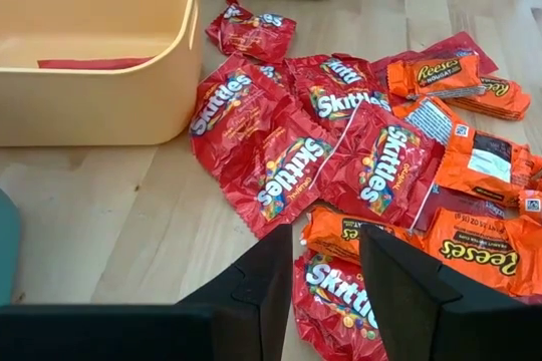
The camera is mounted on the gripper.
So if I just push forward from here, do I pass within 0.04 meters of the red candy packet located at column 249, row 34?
no

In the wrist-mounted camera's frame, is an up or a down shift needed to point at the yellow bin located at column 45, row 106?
up

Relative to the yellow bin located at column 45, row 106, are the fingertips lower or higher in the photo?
lower

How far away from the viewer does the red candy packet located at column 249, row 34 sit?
approximately 0.285 meters

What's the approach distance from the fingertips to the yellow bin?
approximately 0.087 meters

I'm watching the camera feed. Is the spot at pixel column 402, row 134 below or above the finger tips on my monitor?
above

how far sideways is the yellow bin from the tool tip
left 0.154 meters

